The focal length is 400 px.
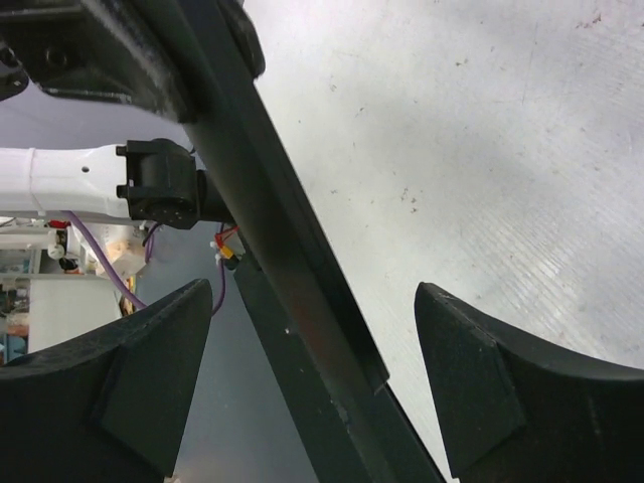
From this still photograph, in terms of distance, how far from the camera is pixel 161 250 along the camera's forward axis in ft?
2.62

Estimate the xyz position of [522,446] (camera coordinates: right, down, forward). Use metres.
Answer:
(0.037, 0.038, 0.072)

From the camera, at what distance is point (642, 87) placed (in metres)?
0.20

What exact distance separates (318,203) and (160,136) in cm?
45.9

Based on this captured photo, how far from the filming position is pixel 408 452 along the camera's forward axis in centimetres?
29.2

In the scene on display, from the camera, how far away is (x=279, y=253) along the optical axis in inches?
4.52

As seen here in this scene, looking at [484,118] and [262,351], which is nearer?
[484,118]

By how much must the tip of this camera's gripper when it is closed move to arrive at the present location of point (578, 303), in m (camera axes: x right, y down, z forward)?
(0.142, 0.015, 0.062)

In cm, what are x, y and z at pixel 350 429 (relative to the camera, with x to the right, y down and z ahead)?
(2.7, 16.4, 34.1)

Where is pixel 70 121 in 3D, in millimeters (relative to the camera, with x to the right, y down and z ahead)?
(-401, -192, 632)

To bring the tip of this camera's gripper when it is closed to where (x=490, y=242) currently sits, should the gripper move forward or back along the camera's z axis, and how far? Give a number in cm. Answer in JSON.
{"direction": "forward", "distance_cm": 10.4}

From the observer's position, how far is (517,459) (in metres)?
0.07

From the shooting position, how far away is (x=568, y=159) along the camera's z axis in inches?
8.65

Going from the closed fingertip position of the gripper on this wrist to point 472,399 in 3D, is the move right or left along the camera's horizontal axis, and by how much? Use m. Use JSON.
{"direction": "right", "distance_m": 0.040}

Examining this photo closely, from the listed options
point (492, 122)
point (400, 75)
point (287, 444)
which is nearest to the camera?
point (492, 122)

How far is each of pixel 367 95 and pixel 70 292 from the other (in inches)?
110.98

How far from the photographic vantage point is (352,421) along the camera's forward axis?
1.114 feet

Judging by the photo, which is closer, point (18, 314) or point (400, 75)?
point (400, 75)

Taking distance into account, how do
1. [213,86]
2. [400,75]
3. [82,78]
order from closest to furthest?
[213,86]
[82,78]
[400,75]

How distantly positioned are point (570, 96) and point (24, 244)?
1.57 metres

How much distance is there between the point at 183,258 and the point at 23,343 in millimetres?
2384

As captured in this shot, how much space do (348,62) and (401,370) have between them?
28.1 centimetres

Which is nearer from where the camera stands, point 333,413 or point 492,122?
point 492,122

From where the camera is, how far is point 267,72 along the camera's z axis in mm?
500

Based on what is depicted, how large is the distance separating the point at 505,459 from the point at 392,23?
34.1 centimetres

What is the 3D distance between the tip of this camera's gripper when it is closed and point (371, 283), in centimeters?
19.1

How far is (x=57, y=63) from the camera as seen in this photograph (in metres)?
0.13
